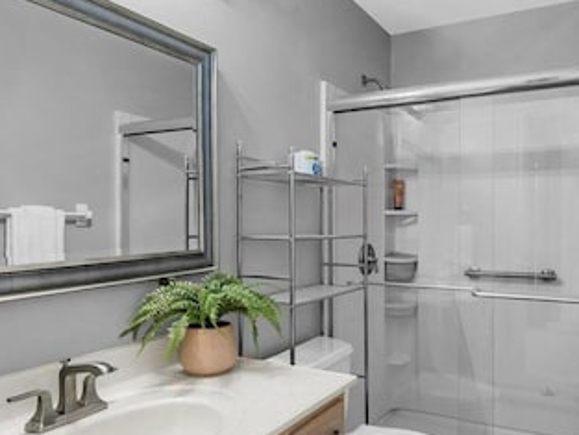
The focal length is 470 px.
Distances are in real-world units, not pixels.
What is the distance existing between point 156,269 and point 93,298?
197mm

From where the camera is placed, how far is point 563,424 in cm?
209

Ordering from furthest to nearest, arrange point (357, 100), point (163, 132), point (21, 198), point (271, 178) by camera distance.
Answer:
1. point (357, 100)
2. point (271, 178)
3. point (163, 132)
4. point (21, 198)

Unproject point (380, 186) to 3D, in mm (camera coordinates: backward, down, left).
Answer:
(-2421, -164, -489)

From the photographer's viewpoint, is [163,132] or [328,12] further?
[328,12]

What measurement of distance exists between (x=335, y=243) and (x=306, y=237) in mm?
620

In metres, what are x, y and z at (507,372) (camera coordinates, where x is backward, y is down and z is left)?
(-2.20, 0.78, -1.10)

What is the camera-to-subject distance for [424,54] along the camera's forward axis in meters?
2.87

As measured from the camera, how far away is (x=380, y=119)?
237 cm

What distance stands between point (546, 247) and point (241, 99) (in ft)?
4.95

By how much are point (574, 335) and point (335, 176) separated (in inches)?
54.6

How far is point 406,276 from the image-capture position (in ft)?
7.88

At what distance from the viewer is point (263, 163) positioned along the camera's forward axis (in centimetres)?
188

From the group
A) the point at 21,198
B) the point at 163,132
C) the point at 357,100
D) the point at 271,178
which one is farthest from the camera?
the point at 357,100

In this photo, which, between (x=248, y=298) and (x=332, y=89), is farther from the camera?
(x=332, y=89)

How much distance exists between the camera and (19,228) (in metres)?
1.21

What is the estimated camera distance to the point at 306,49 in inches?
86.4

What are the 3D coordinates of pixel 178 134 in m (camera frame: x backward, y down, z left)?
(-1.58, -0.26, 0.33)

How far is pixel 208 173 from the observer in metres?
1.65

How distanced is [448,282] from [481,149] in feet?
2.26

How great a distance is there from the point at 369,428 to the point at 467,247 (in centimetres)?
97

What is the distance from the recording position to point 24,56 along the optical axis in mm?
1242

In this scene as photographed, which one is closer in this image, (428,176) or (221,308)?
(221,308)
